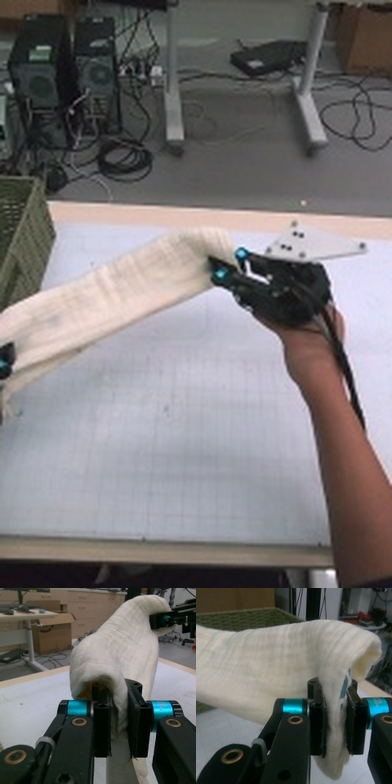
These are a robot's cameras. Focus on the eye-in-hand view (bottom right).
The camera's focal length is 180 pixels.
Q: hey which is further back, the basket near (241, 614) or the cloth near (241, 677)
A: The basket
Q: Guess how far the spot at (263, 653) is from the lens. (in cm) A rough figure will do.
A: ~14 centimetres
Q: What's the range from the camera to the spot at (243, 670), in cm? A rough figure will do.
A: ~15 centimetres
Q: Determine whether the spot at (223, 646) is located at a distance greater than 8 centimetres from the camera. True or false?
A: True
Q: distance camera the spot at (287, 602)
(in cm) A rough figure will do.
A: ~216 centimetres
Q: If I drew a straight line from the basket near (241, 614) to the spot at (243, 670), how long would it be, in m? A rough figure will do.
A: ~0.47 metres
